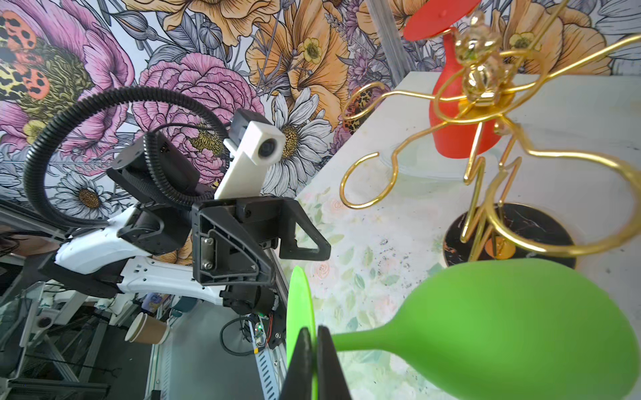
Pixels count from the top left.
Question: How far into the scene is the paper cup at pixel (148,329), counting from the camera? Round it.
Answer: ~0.79 m

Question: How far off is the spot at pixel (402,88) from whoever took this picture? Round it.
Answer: ~0.72 m

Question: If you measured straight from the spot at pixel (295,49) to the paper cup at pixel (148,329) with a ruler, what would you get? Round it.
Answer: ~0.99 m

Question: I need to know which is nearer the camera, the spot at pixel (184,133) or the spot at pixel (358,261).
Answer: the spot at pixel (358,261)

